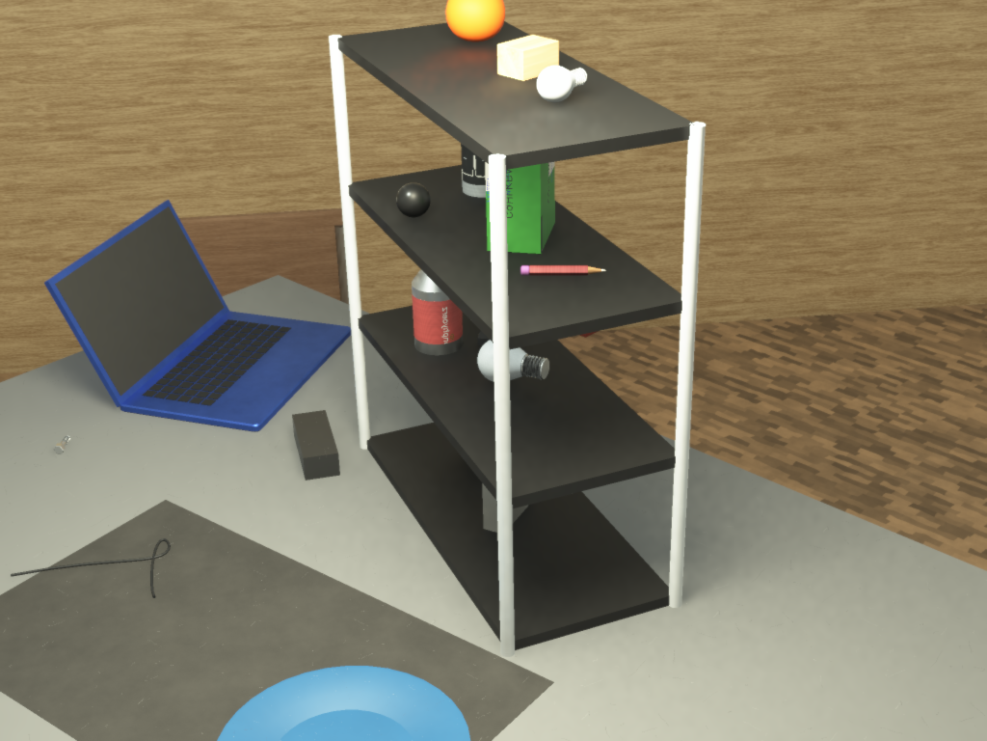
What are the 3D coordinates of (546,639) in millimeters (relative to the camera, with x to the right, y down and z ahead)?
(57, 292, 1533)

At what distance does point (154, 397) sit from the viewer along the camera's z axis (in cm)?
202.6

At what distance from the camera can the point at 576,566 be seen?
5.359 ft

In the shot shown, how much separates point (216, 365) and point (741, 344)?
7.686ft

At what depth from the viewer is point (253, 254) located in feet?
9.35

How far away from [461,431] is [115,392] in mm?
678

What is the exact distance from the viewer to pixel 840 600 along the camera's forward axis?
158.8cm

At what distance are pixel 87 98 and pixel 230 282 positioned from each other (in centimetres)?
117.8

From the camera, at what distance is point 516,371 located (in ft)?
5.33

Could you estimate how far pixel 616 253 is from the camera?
1526 mm

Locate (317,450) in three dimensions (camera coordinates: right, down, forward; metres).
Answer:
(-0.230, 0.104, 1.842)

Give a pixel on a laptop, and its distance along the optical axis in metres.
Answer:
(182, 332), 2.168 metres

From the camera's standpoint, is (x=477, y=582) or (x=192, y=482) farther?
(x=192, y=482)

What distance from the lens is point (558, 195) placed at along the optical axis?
404.1 cm

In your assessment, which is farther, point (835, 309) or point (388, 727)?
point (835, 309)

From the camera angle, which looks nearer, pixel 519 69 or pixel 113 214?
pixel 519 69

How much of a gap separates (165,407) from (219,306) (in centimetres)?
30.9

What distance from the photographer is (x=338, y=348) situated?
2.18 metres
